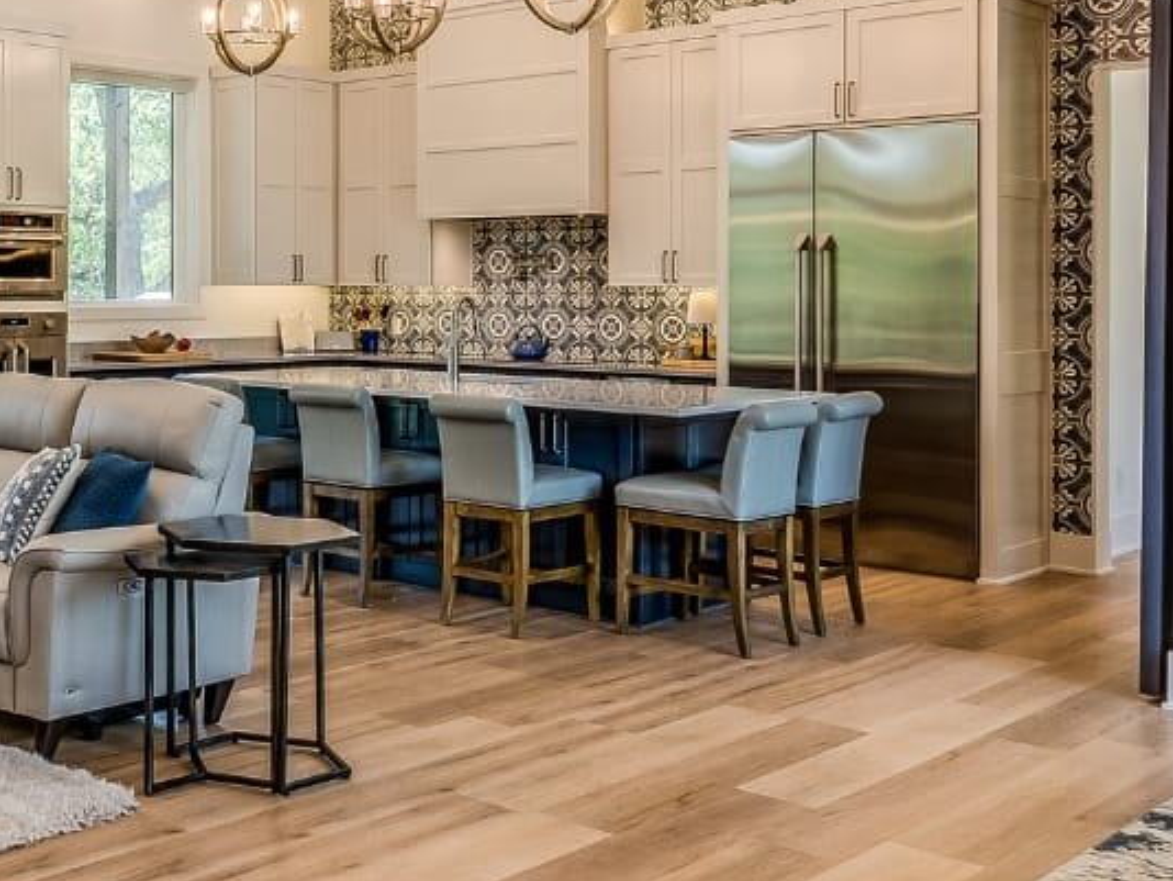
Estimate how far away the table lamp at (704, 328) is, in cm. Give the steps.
Opposite edges: (704, 287), (700, 359)
Actual size ≈ 36.9 cm
Size in the image = sqrt((704 - 700)^2 + (359 - 287)^2) = 72 px
Focal length ≈ 1610 px
Depth = focal length * actual size / size in the image = 1610 * 36.9 / 72 = 825.1 cm
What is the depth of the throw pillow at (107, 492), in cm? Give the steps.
Opposite edges: (52, 531), (149, 463)
Actual size ≈ 33.6 cm
Size in the image = sqrt((149 - 52)^2 + (531 - 463)^2) = 118 px
Depth = focal length * actual size / size in the image = 1610 * 33.6 / 118 = 458.4 cm
